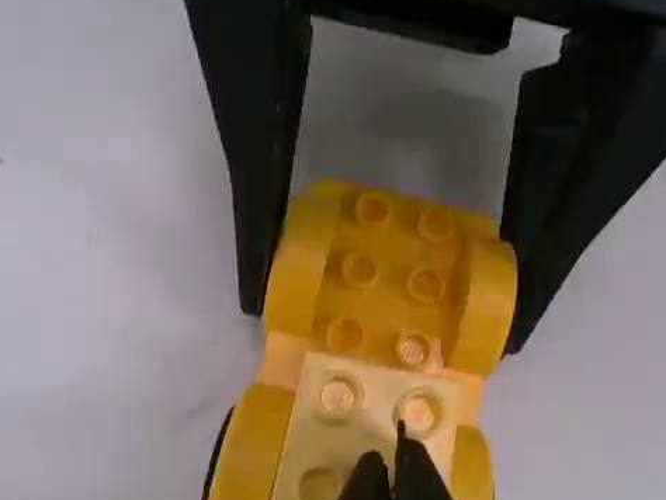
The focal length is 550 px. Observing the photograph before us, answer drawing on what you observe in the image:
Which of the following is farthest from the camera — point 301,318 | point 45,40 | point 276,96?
point 45,40

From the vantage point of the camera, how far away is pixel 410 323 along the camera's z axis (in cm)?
12.2

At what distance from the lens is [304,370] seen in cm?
10.6

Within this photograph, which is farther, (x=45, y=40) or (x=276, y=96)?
(x=45, y=40)

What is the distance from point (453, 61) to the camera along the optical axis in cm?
18.0

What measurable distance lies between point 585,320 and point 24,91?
0.566 feet

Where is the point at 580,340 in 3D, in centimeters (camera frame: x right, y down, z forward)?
(7.1, 2.6, 14.9)

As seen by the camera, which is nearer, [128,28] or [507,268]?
[507,268]

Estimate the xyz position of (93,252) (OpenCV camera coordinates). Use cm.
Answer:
(-6.2, 0.1, 15.0)

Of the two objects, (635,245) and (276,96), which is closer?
(276,96)

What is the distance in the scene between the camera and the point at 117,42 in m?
0.174

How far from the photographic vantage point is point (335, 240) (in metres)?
0.128

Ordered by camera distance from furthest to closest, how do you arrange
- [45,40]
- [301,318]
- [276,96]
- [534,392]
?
[45,40], [534,392], [301,318], [276,96]

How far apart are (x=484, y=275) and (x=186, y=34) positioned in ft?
0.397

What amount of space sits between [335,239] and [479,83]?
87 mm

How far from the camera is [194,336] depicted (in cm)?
14.4

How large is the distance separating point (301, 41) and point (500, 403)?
0.102m

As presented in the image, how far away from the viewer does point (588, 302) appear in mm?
154

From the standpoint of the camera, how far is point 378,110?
0.172 meters

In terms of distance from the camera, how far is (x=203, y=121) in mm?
166

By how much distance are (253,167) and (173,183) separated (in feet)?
0.192

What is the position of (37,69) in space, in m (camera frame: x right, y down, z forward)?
(-0.084, -0.052, 0.169)

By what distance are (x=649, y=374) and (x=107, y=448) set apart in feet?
0.476
